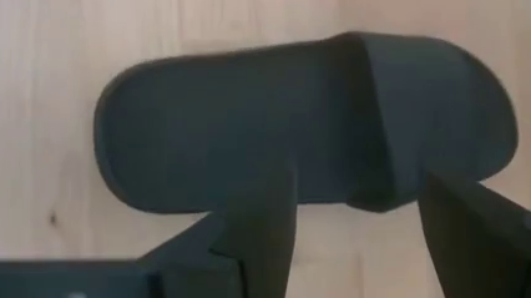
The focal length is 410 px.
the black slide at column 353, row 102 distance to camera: 7.8 inches
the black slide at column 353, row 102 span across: 3.2 inches
